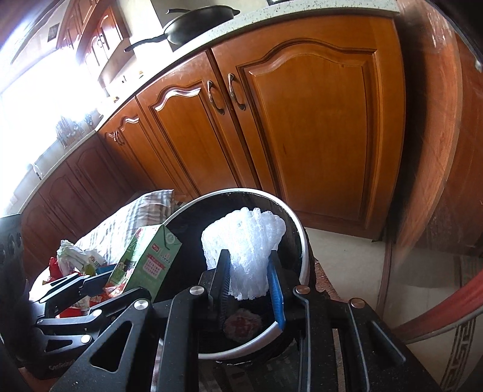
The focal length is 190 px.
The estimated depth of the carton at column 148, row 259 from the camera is 135 mm.
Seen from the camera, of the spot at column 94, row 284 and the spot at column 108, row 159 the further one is the spot at column 108, row 159.
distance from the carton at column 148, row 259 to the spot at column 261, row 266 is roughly 93 mm
